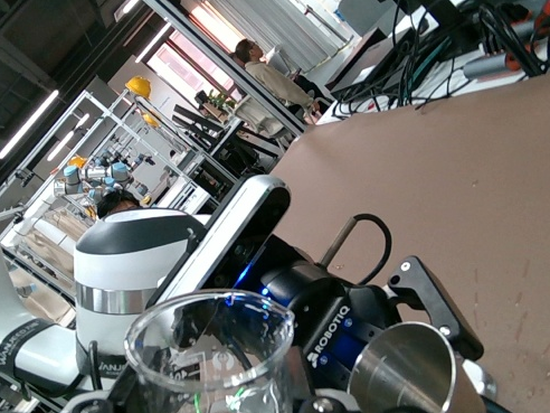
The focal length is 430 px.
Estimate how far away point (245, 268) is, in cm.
28.4
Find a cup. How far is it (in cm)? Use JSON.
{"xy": [207, 350], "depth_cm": 15.7}
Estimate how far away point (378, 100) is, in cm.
103.7
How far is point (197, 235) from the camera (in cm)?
28.7
